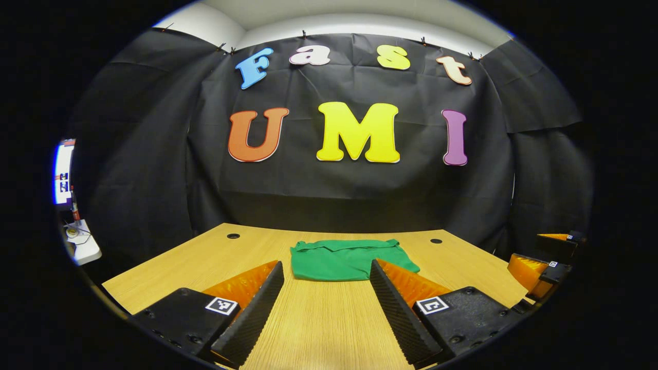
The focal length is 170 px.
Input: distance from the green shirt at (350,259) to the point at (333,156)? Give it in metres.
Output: 0.411 m
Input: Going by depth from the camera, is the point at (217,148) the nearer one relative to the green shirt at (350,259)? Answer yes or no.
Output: No
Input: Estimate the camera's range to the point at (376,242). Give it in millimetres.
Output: 532 mm
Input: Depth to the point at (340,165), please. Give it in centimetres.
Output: 61.0 cm
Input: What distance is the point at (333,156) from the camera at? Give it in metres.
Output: 0.608 m
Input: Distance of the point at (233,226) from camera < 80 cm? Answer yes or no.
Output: Yes
